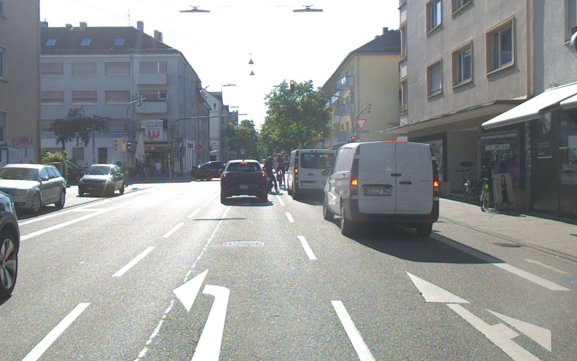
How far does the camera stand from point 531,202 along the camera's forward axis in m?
18.1

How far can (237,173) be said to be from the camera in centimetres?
2296

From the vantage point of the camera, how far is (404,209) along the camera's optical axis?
12.3 meters

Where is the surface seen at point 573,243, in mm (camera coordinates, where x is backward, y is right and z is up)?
(-11601, 5189, -1092)

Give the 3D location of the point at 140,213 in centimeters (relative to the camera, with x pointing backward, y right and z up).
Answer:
(-1879, -449, -95)

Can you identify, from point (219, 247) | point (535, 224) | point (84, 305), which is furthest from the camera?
point (535, 224)

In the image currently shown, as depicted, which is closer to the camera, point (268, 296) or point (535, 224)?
point (268, 296)

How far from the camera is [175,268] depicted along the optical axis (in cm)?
878

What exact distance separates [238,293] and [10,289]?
2.75 metres

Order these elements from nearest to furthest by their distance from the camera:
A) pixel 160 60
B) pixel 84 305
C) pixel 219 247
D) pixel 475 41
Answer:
pixel 84 305
pixel 219 247
pixel 475 41
pixel 160 60

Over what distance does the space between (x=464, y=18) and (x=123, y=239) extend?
16584 millimetres

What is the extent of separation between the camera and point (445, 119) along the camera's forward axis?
2499 centimetres

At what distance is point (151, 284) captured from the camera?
770cm

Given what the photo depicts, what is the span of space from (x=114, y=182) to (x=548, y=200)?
19.8 m

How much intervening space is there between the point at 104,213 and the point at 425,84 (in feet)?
54.2

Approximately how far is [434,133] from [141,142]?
1510 inches

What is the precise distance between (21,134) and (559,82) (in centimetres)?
2373

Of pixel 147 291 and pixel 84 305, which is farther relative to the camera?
pixel 147 291

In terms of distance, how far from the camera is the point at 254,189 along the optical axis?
75.2 ft

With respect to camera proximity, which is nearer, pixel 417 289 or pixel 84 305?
pixel 84 305

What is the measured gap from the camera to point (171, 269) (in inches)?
346

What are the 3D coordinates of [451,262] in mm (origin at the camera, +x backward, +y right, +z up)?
(-9585, 2472, -1184)

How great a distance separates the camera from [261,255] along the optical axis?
9953 mm
